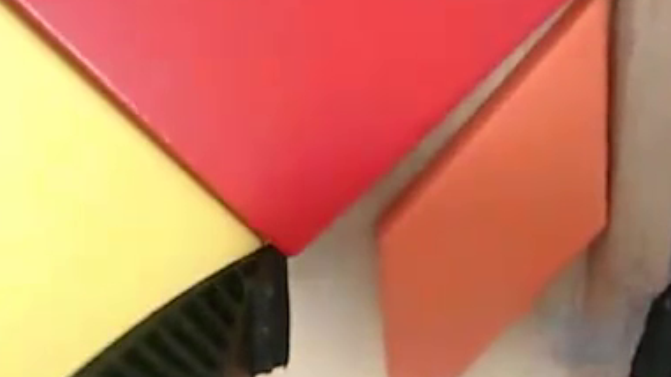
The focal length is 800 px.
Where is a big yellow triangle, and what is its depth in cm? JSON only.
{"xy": [36, 231], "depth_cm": 12.9}
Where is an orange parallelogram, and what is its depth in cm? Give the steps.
Pixel: (501, 215)
Edges: (439, 155), (562, 268)
Apparent size = √((562 - 439)² + (268 - 155)²) = 167 px
Real size ≈ 2.7 cm
Depth = focal length × real size / apparent size = 800 × 2.7 / 167 = 12.9 cm
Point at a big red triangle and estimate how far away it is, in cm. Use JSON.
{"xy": [282, 57], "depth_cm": 12.2}
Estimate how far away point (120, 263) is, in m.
0.130
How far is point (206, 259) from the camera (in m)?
0.131
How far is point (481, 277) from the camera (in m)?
0.129
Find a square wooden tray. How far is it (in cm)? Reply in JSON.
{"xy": [659, 37], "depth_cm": 12.2}
